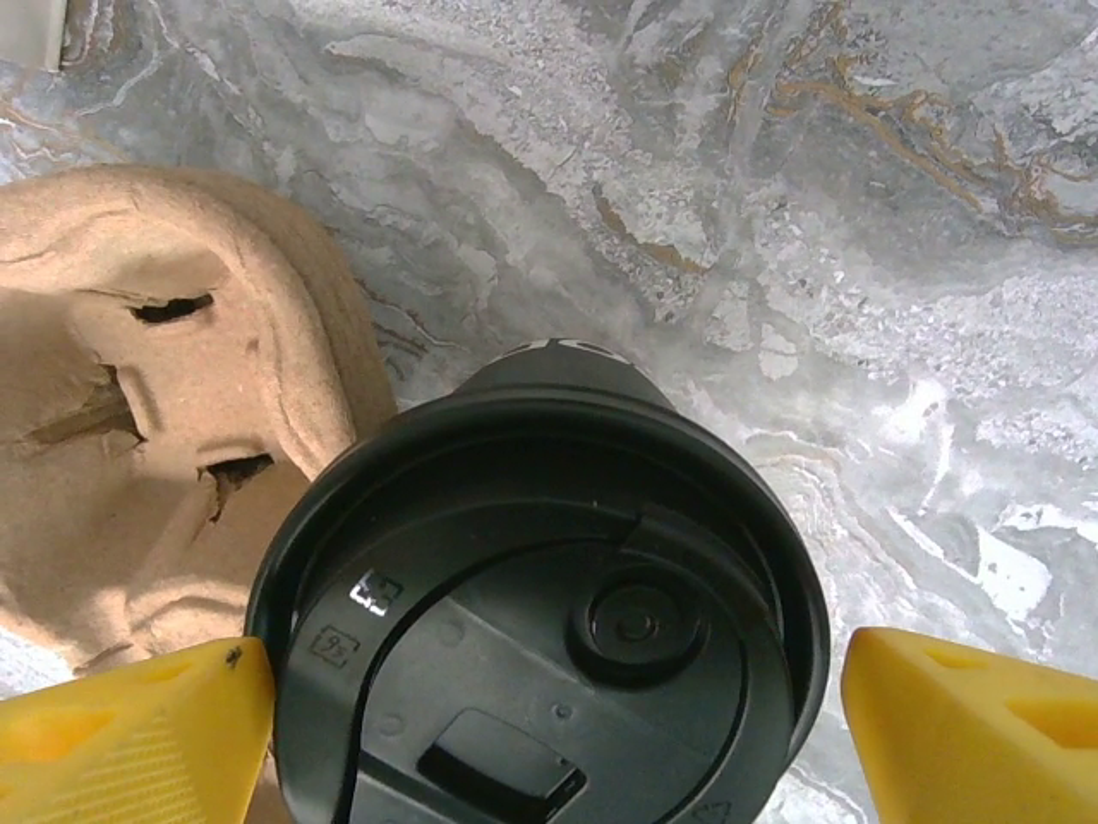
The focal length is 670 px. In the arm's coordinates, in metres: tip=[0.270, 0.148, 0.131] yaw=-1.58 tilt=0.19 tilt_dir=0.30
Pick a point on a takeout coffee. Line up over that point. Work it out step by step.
Takeout coffee: at (549, 627)
Going straight down, the gripper lands at: (558, 666)
Offset right in the picture: about 0.000 m
Offset up in the picture: about 0.010 m
Picture right, in the arm's axes = (cos(yaw), sin(yaw)) = (cos(-1.58), sin(-1.58)) = (-0.009, -1.000)
Picture up, in the arm's axes = (-sin(yaw), cos(yaw)) = (1.000, -0.009)
Move = offset right * picture right + offset up * picture up = 0.000 * (-0.009, -1.000) + 0.010 * (1.000, -0.009) = (0.010, 0.000) m
New position = tip + move = (0.270, 0.148) + (0.010, 0.000) = (0.280, 0.148) m
Distance to move = sqrt(0.010^2 + 0.000^2) = 0.010 m
Lined up before moving (within 0.02 m)? 0.010 < 0.02, so yes
